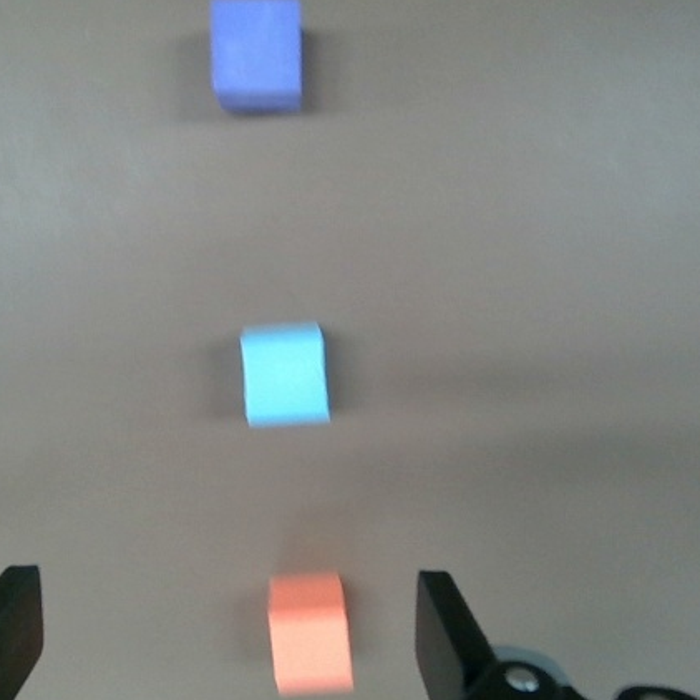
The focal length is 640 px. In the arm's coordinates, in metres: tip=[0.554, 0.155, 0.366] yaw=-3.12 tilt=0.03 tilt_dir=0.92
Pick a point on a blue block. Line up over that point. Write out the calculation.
Blue block: pixel (257, 29)
Going straight down, the gripper lands at: (267, 372)
Gap right in the image ≈ -0.002 m
Gap up in the image ≈ 0.237 m
Image right, in the arm's axes = (cos(yaw), sin(yaw)) = (cos(-3.12), sin(-3.12)) = (-1.000, -0.022)
Image up, in the arm's axes = (-sin(yaw), cos(yaw)) = (0.022, -1.000)
Move = gap right · image right + gap up · image up = -0.002 · (-1.000, -0.022) + 0.237 · (0.022, -1.000) = (0.007, -0.237) m
New position = tip + move = (0.554, 0.155) + (0.007, -0.237) = (0.561, -0.082) m
Distance to move = √(0.007² + (-0.237)²) = 0.237 m
Lined up already (within 0.02 m)? 0.237 ≥ 0.02, so no
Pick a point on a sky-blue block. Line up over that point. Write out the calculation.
Sky-blue block: pixel (286, 393)
Going straight down, the gripper lands at: (267, 372)
Gap right in the image ≈ 0.014 m
Gap up in the image ≈ -0.016 m
Image right, in the arm's axes = (cos(yaw), sin(yaw)) = (cos(-3.12), sin(-3.12)) = (-1.000, -0.022)
Image up, in the arm's axes = (-sin(yaw), cos(yaw)) = (0.022, -1.000)
Move = gap right · image right + gap up · image up = 0.014 · (-1.000, -0.022) + (-0.016) · (0.022, -1.000) = (-0.014, 0.016) m
New position = tip + move = (0.554, 0.155) + (-0.014, 0.016) = (0.540, 0.171) m
Distance to move = √((-0.014)² + 0.016²) = 0.021 m
Lined up already (within 0.02 m)? 0.021 ≥ 0.02, so no
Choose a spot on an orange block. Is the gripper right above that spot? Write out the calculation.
Orange block: pixel (309, 612)
Going straight down, the gripper lands at: (267, 372)
Gap right in the image ≈ 0.030 m
Gap up in the image ≈ -0.196 m
Image right, in the arm's axes = (cos(yaw), sin(yaw)) = (cos(-3.12), sin(-3.12)) = (-1.000, -0.022)
Image up, in the arm's axes = (-sin(yaw), cos(yaw)) = (0.022, -1.000)
Move = gap right · image right + gap up · image up = 0.030 · (-1.000, -0.022) + (-0.196) · (0.022, -1.000) = (-0.034, 0.195) m
New position = tip + move = (0.554, 0.155) + (-0.034, 0.195) = (0.520, 0.350) m
Distance to move = √((-0.034)² + 0.195²) = 0.198 m
Lined up (within 0.02 m)? 0.198 ≥ 0.02, so no
